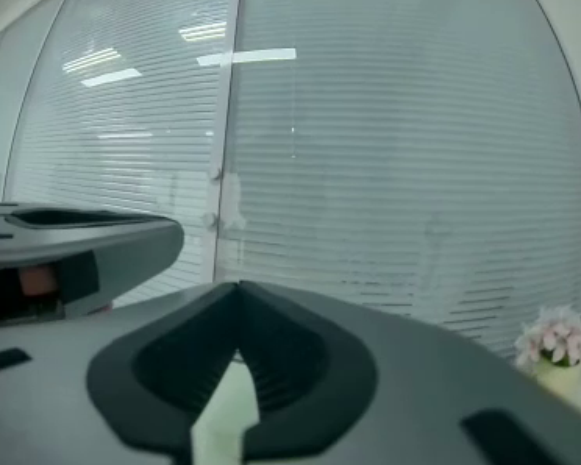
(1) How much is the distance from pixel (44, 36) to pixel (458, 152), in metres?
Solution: I'd say 1.788 metres.
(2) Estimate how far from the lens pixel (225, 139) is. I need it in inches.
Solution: That's 19.5 inches.
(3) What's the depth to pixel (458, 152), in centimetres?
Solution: Maybe 46.4 centimetres.
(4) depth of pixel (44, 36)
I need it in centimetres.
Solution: 50.0 centimetres from the camera.
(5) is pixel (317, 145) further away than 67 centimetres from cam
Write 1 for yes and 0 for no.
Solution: 0
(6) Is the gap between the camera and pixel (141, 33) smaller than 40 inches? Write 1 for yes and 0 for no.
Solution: 1
